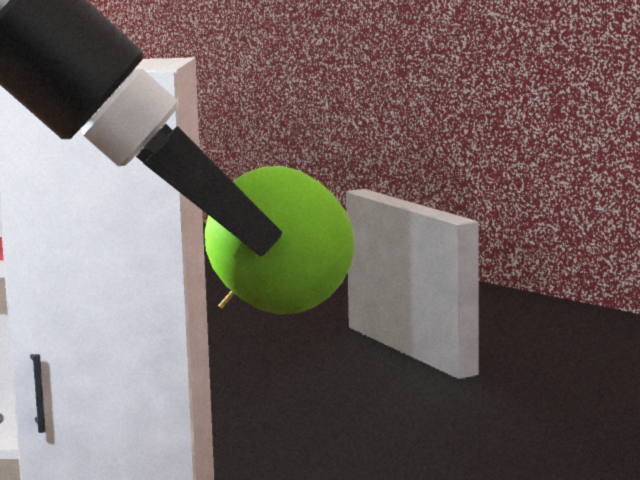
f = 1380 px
distance from the surface at column 426, row 126 to the surface at column 266, row 257?
[a] 13 feet
[b] 26 feet
[c] 19 feet
[d] 9 feet
[a] 13 feet
Depth to the surface at column 9, row 162, please.
[a] 3 feet
[b] 7 feet
[b] 7 feet
Checking: how far is the surface at column 266, row 257 from my camera right now?
[a] 1 foot
[b] 2 feet
[b] 2 feet
Depth of the surface at column 16, row 23 from the viewer?
[a] 2 feet
[b] 1 foot
[a] 2 feet
Which has the larger distance to the camera, the surface at column 426, row 126 or the surface at column 82, row 145?
[a] the surface at column 426, row 126
[b] the surface at column 82, row 145
[a] the surface at column 426, row 126
